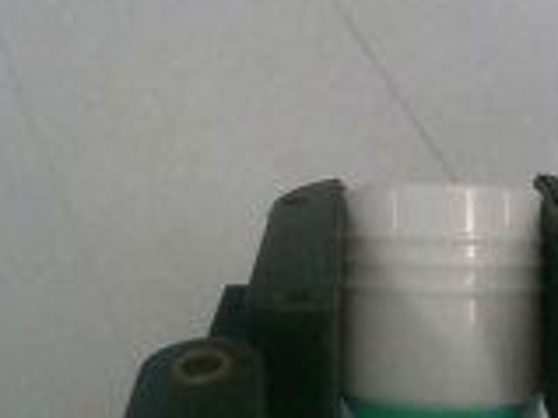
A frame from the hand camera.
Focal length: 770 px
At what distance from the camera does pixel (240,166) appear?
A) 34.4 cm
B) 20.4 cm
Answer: B)
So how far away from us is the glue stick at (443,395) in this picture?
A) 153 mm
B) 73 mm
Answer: B)
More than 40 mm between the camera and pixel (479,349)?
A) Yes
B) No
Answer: A)
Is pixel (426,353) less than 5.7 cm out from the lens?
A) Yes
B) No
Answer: B)
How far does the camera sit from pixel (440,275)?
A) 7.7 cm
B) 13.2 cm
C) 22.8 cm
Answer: A)
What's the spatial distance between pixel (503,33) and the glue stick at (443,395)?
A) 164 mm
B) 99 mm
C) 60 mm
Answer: A)
